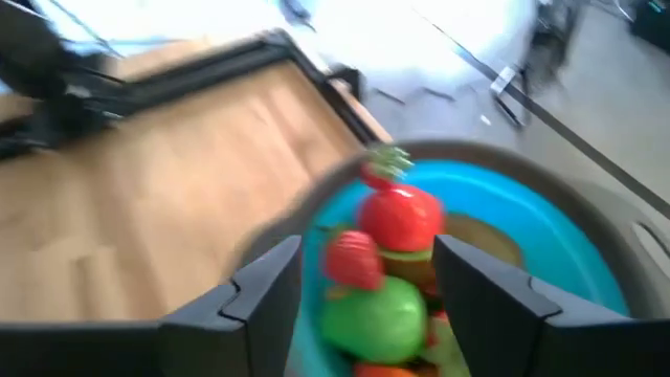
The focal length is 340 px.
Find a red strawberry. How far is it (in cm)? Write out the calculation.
Location: (354, 268)
Opposite edges: (354, 230), (354, 286)
Apparent span = 286 - 230 = 56 px
Physical span: about 3.0 cm
Distance = focal length * physical span / apparent span = 340 * 3.0 / 56 = 18.2 cm
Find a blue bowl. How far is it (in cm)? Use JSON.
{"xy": [477, 193], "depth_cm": 23.9}
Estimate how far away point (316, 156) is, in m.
0.500
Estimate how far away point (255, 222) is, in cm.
43.9
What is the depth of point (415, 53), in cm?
205.7
